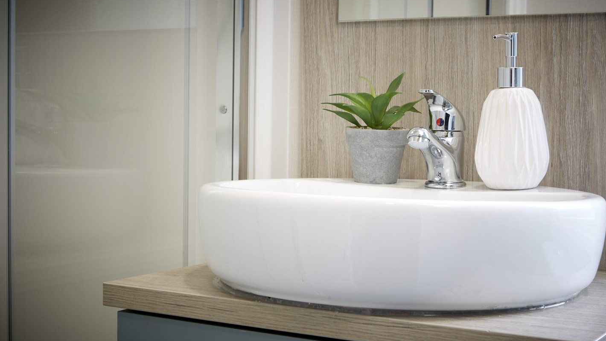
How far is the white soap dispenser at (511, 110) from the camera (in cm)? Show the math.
Endpoints: (512, 32), (511, 189)
True span ≈ 22.2 cm
Span in the image = √((512 − 511)² + (189 − 32)²) = 157 px
Focal length ≈ 640 px
Distance = focal length × true span / span in the image = 640 × 22.2 / 157 = 90.5 cm
